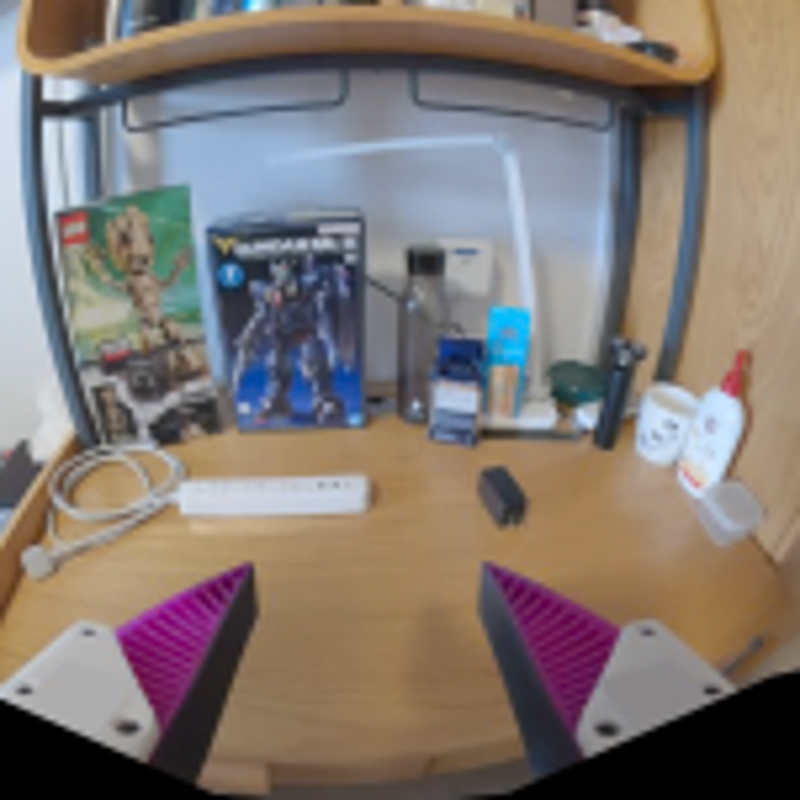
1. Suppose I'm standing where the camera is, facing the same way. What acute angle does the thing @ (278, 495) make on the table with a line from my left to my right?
approximately 7°
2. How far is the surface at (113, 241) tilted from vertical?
approximately 5°
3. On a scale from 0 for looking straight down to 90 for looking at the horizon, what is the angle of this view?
approximately 60°
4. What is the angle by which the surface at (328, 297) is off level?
approximately 88°
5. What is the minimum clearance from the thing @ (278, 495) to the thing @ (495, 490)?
approximately 0.127 m
